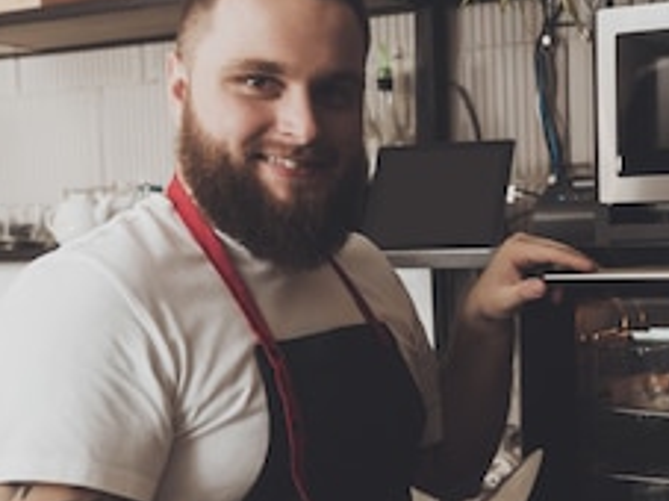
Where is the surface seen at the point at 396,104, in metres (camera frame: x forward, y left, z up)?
(2.74, -0.15, 0.33)

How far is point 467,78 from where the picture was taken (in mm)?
2689

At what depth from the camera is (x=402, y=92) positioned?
275cm

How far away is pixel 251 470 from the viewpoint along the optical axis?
4.71 ft

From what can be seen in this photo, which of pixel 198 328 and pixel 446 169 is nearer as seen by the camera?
pixel 198 328

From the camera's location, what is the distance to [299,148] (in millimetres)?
1524

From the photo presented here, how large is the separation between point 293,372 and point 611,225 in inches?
25.6

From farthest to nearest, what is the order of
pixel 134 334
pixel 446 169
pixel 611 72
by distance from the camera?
pixel 446 169 > pixel 611 72 > pixel 134 334

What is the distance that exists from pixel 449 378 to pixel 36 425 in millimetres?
767

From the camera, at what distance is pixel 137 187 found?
3.00 m

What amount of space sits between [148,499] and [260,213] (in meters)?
0.39

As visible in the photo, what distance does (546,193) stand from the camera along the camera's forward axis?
211cm

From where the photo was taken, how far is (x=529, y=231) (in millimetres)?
2022

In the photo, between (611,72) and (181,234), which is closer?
(181,234)

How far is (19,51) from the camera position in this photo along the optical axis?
339 centimetres

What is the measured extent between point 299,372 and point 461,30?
4.50 feet

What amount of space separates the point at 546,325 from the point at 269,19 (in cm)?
70

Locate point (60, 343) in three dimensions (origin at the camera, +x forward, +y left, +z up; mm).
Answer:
(1376, 295, -105)

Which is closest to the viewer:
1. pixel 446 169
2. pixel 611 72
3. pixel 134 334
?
pixel 134 334

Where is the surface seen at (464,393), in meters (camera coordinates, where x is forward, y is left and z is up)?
(1.89, -0.21, -0.23)

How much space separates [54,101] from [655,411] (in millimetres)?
2030

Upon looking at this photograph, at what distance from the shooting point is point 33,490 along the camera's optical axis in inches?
51.6

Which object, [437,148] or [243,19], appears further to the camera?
[437,148]
